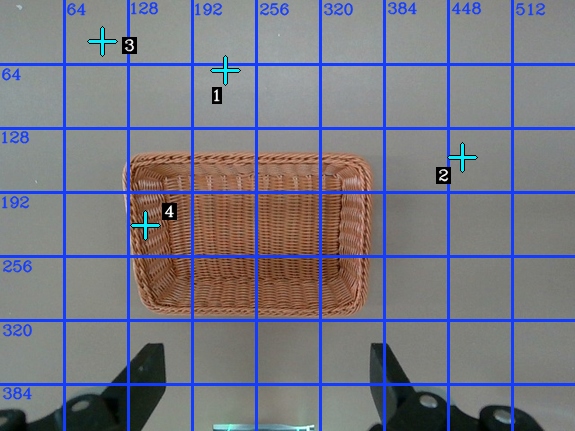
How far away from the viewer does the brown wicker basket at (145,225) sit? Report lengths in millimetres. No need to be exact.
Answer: 506 mm.
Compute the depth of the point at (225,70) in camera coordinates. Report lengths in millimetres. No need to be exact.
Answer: 495 mm.
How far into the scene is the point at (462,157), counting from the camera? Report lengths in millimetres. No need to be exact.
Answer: 520 mm.
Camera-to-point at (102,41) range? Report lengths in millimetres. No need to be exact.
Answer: 487 mm.
